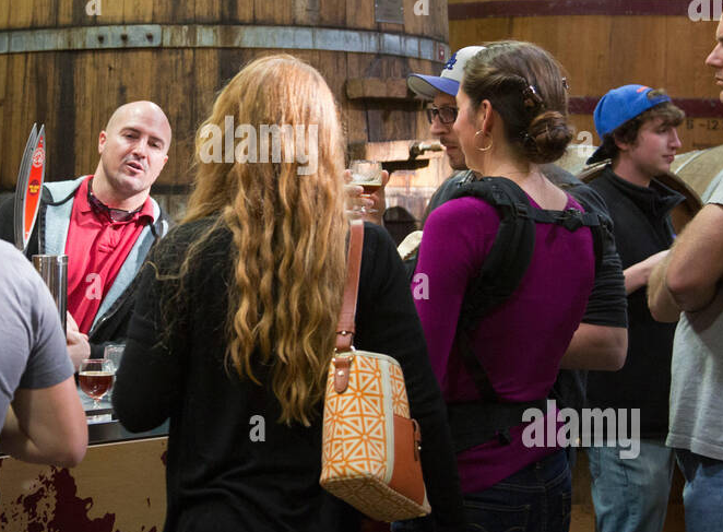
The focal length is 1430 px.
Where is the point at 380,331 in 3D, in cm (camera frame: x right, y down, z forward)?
(3, 10, 223)

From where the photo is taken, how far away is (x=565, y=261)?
103 inches

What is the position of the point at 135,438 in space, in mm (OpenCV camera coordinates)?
(-483, 370, 3063)

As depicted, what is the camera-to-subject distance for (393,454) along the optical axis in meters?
2.10

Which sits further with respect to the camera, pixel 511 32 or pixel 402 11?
pixel 511 32

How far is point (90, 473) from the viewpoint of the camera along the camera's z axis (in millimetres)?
2962

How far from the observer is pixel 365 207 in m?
2.88

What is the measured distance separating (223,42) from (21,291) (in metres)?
2.52

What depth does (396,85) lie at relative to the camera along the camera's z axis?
4.60 meters

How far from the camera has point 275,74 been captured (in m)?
2.18

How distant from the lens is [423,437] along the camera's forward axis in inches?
90.0

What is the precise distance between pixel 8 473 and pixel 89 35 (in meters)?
1.95

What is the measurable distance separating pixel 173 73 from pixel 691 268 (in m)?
2.17

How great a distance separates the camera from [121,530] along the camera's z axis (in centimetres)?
305

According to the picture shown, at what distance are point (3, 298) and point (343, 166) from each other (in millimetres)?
577

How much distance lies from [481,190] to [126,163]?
4.88 feet

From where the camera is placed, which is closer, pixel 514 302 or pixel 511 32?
pixel 514 302

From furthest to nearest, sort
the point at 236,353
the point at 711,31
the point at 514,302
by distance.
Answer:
the point at 711,31 > the point at 514,302 > the point at 236,353

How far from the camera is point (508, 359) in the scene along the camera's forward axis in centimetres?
257

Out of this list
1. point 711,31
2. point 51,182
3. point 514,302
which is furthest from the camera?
point 711,31

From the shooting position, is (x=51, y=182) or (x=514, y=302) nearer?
(x=514, y=302)

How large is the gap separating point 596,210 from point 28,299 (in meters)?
1.30

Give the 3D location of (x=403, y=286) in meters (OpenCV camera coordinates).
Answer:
(0.06, 0.03, 2.24)
